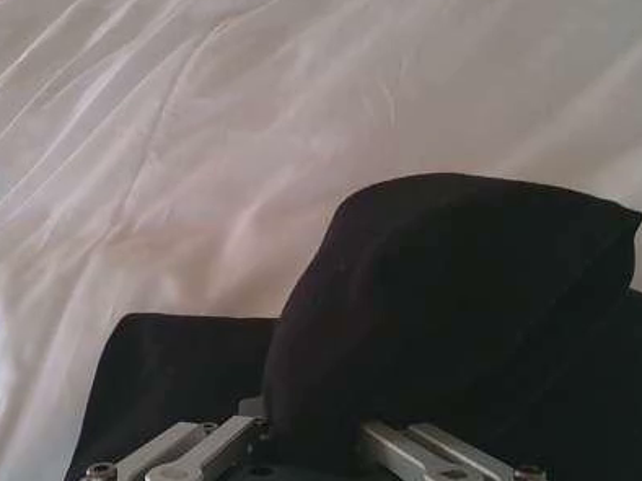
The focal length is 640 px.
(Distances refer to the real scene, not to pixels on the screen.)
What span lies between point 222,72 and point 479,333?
36.7cm

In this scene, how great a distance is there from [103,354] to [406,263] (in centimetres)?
18.6

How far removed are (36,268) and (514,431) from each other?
31.7 centimetres

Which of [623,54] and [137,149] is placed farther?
[137,149]

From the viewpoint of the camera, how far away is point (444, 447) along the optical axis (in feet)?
0.525

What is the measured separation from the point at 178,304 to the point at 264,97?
0.183 m

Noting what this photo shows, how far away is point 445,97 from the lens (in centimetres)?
39.6

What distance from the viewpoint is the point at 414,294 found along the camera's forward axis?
186 mm

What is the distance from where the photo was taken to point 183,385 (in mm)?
278

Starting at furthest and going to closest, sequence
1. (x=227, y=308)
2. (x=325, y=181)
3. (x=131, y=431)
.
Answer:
(x=325, y=181) → (x=227, y=308) → (x=131, y=431)

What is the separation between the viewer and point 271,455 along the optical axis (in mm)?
171

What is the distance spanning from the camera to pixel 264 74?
18.79 inches

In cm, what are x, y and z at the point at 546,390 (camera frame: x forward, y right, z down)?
(21.6, 7.4, 5.0)

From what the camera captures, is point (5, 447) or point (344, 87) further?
point (344, 87)

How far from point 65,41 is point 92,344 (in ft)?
1.605

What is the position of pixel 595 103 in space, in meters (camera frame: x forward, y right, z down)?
(0.358, 0.146, -0.073)

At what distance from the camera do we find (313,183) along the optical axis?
1.236 ft

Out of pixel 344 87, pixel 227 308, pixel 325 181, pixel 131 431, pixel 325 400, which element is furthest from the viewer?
pixel 344 87

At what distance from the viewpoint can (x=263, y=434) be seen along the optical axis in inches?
6.91

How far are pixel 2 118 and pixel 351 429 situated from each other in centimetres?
55.8

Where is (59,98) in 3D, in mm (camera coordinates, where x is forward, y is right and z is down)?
(584, -246, -134)

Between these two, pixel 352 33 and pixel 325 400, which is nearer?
pixel 325 400

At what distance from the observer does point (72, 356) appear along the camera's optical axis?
330mm
